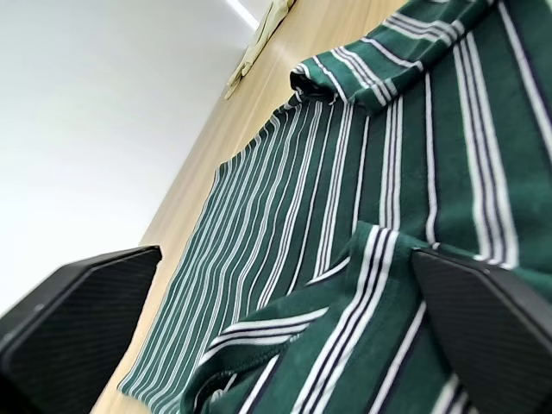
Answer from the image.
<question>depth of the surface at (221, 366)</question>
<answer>14.0 cm</answer>
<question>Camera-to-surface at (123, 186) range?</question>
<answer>67.1 cm</answer>
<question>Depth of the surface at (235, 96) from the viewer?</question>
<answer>65.7 cm</answer>
